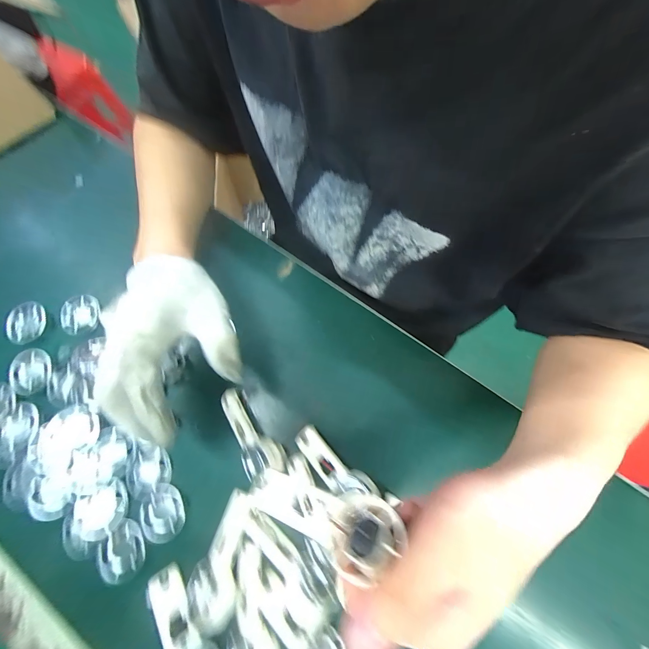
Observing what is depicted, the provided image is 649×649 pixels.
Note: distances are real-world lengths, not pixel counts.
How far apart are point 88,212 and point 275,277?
46.6cm

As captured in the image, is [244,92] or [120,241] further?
[120,241]

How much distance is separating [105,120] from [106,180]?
56.7 centimetres

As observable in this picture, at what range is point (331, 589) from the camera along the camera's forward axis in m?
0.24

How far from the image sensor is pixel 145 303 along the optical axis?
0.762 ft

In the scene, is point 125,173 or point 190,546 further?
point 125,173

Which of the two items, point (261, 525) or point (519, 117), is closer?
point (519, 117)

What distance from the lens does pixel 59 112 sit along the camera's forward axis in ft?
1.51

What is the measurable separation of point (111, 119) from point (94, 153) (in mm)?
564

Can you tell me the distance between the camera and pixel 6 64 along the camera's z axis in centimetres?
40.7

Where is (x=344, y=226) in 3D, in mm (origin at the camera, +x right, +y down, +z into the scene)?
(20, -99, 296)

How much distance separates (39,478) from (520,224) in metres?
0.46

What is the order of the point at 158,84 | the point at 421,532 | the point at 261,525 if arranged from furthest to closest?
the point at 158,84, the point at 261,525, the point at 421,532

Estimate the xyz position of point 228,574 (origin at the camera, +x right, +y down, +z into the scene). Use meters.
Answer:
(-0.079, 0.205, 0.240)

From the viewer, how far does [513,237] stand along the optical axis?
21.5 centimetres

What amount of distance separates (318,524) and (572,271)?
0.28m

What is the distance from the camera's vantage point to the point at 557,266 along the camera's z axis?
214 millimetres

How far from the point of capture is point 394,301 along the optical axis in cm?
35.8

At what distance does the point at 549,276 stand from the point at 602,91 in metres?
0.13

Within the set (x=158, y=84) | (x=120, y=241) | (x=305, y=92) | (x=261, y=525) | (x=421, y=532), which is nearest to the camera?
(x=421, y=532)

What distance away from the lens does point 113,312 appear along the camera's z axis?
239 mm

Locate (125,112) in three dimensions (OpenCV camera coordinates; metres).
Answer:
(-0.726, -0.773, 1.063)

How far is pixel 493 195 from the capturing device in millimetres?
195
